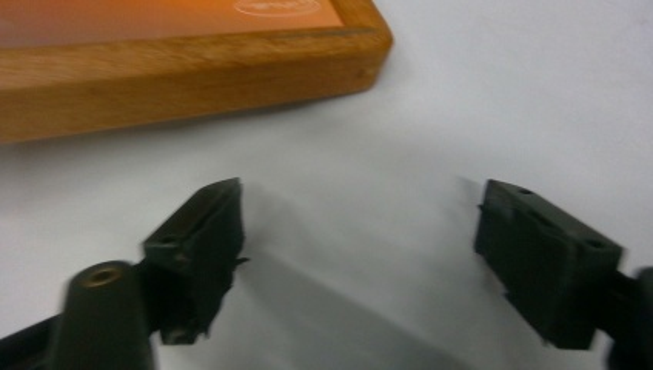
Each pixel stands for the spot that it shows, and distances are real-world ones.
Point [318, 327] and point [37, 309] sit about eight centimetres from each other.
Point [445, 290] and point [180, 110] sit about ten centimetres from each other.
The wooden box located at [185, 73] and point [59, 244] sit about seven centimetres from each other.
